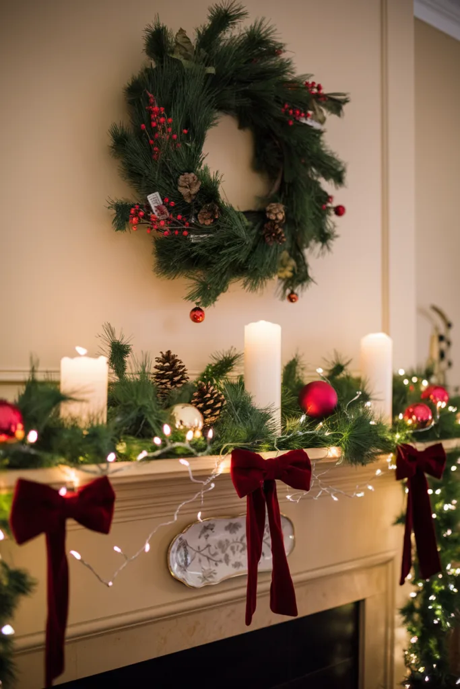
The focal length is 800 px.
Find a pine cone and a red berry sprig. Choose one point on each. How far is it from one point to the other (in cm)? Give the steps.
Pine cone: pixel (169, 373), depth ≈ 155.1 cm
Red berry sprig: pixel (159, 129), depth ≈ 154.2 cm
Gap across the image ≈ 47.1 cm
Depth gap = 155.1 − 154.2 = 0.9 cm
Straight-line distance = √(gap across the image² + depth gap²) = √(47.1² + 0.9²) = 47.1 cm
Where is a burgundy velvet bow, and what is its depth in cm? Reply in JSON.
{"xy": [258, 494], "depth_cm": 144.6}
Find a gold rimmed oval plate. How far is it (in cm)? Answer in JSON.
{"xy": [219, 550], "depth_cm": 157.6}
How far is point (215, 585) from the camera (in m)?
1.584
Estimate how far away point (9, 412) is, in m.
1.251
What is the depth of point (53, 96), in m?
1.566
